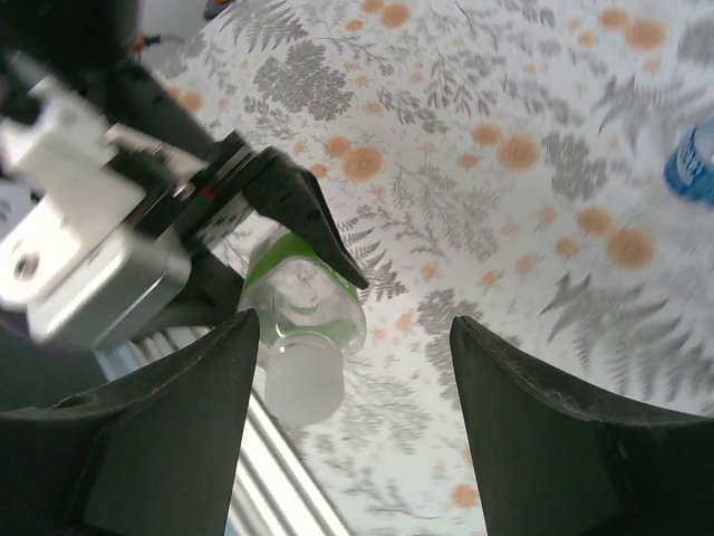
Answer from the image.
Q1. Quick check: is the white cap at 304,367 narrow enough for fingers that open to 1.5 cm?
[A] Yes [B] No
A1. [B] No

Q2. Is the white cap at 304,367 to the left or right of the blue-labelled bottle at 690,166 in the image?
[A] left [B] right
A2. [A] left

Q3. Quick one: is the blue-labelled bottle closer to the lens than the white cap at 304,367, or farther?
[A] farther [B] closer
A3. [A] farther

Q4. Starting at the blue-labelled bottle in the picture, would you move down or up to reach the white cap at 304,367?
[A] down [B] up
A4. [A] down

